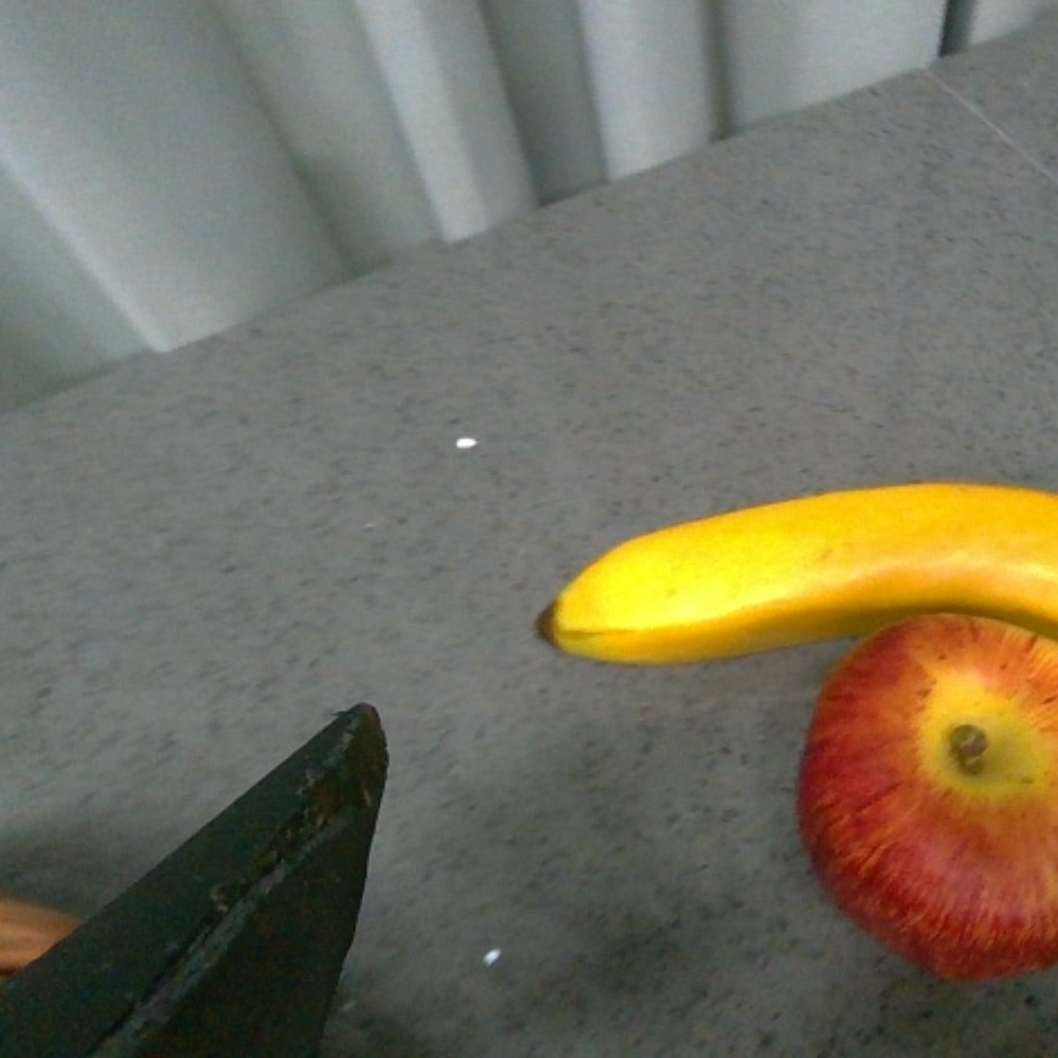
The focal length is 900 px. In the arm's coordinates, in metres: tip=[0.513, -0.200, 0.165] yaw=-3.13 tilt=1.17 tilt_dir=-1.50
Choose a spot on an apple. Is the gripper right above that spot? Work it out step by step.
Apple: pixel (971, 788)
Spot straight below the gripper: (762, 969)
Error right in the picture ~ 0.040 m
Error up in the picture ~ 0.018 m
Picture right, in the arm's axes = (cos(yaw), sin(yaw)) = (cos(-3.13), sin(-3.13)) = (-1.000, -0.012)
Picture up, in the arm's axes = (-sin(yaw), cos(yaw)) = (0.012, -1.000)
Move = error right * picture right + error up * picture up = 0.040 * (-1.000, -0.012) + 0.018 * (0.012, -1.000) = (-0.040, -0.018) m
New position = tip + move = (0.513, -0.200) + (-0.040, -0.018) = (0.473, -0.218) m
Distance to move = sqrt((-0.040)**2 + (-0.018)**2) = 0.044 m
Lined up (within 0.02 m)? 0.044 >= 0.02, so no
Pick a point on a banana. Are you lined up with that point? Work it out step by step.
Banana: pixel (836, 563)
Spot straight below the gripper: (762, 969)
Error right in the picture ~ 0.024 m
Error up in the picture ~ 0.085 m
Picture right, in the arm's axes = (cos(yaw), sin(yaw)) = (cos(-3.13), sin(-3.13)) = (-1.000, -0.012)
Picture up, in the arm's axes = (-sin(yaw), cos(yaw)) = (0.012, -1.000)
Move = error right * picture right + error up * picture up = 0.024 * (-1.000, -0.012) + 0.085 * (0.012, -1.000) = (-0.023, -0.085) m
New position = tip + move = (0.513, -0.200) + (-0.023, -0.085) = (0.490, -0.285) m
Distance to move = sqrt((-0.023)**2 + (-0.085)**2) = 0.088 m
Lined up (within 0.02 m)? 0.088 >= 0.02, so no
